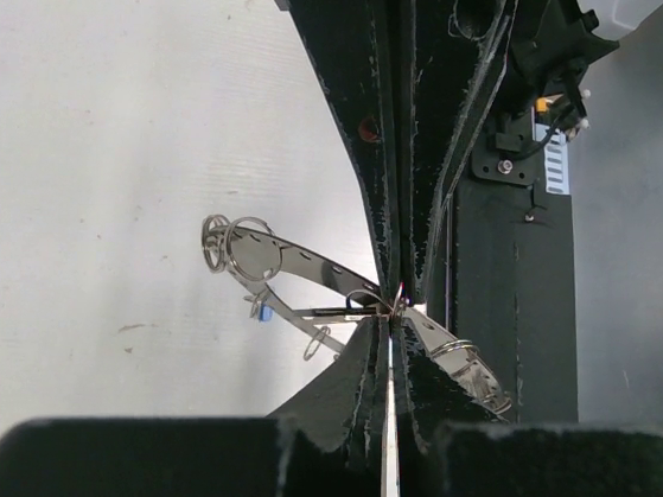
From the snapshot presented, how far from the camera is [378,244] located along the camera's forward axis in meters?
0.132

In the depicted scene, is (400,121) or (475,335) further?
(475,335)

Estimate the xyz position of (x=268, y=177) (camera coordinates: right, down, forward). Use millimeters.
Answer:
(-50, -58, 437)

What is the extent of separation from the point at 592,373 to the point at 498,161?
0.225m

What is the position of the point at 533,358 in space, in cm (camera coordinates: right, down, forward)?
(18.7, 10.3, 45.7)

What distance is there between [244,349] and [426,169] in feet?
1.041

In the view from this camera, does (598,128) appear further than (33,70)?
Yes

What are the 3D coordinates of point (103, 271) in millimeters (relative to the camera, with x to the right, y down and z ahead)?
(-164, 17, 396)

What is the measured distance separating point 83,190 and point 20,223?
4.6cm

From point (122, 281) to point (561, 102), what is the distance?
0.443 m

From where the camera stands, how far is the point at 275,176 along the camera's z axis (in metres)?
0.439

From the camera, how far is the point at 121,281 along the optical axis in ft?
1.304

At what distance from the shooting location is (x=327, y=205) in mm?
443

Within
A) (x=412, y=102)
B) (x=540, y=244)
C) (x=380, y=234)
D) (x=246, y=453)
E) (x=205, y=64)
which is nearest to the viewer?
(x=246, y=453)

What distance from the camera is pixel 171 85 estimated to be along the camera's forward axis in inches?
17.14

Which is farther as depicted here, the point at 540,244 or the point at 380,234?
the point at 540,244

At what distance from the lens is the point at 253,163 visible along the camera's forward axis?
437 mm

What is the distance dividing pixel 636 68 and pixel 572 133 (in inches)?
5.49

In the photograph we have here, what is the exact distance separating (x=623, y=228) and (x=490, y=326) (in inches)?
7.76

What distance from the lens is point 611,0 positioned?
359 mm

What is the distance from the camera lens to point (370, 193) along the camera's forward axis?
0.124 meters

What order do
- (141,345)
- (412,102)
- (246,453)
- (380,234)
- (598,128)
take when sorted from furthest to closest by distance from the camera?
(598,128) > (141,345) > (380,234) > (412,102) > (246,453)

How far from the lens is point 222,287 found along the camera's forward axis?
0.411 m
